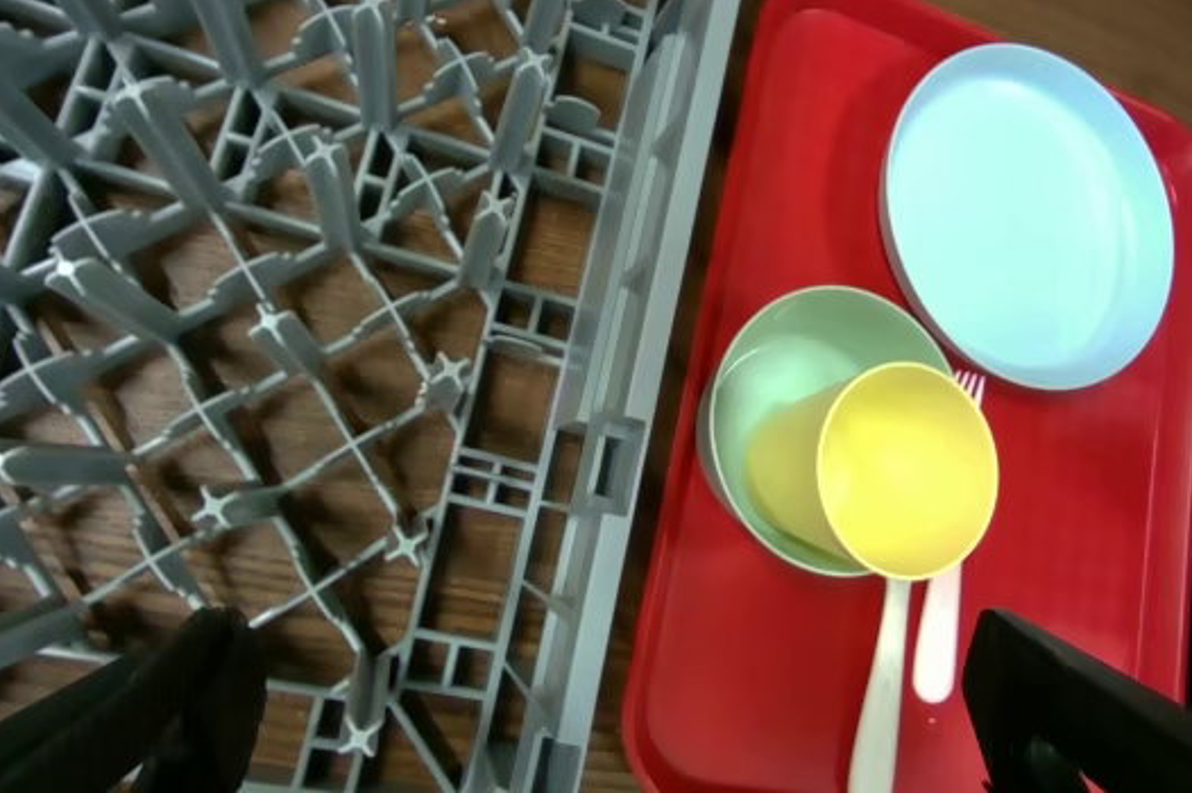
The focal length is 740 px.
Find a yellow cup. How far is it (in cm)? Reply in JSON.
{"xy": [873, 456], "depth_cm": 32.0}
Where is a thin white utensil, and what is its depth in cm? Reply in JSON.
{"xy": [934, 664], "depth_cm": 34.5}
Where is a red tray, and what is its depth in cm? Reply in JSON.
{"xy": [758, 631], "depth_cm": 33.2}
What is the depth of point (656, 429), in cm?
32.7
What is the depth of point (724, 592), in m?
0.330
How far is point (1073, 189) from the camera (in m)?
0.410
